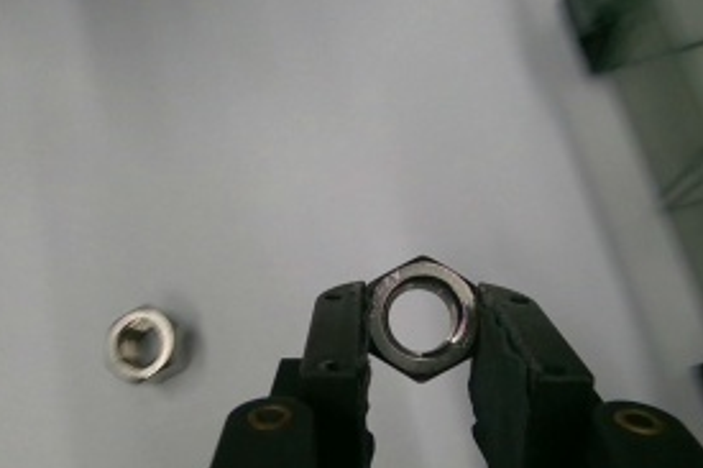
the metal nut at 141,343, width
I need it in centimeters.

2.1

